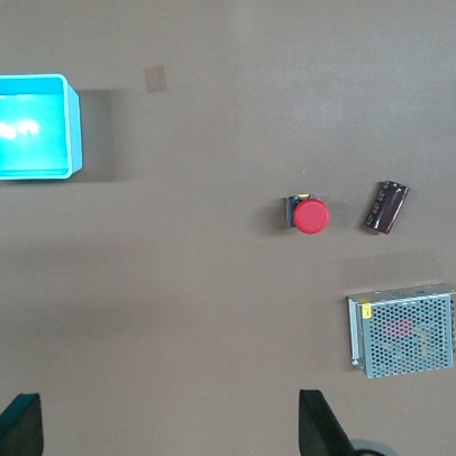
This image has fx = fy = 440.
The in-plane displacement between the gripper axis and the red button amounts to 5 in right and 3 in up.
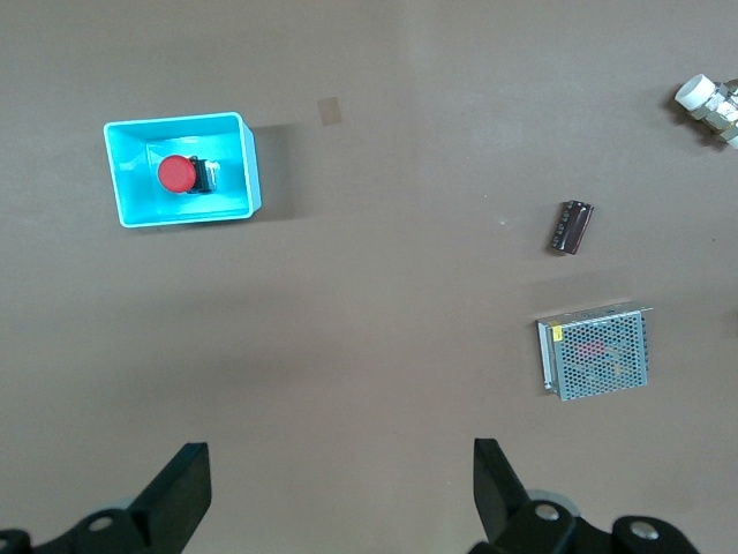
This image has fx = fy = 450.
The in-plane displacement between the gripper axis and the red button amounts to 8 in left and 6 in up.
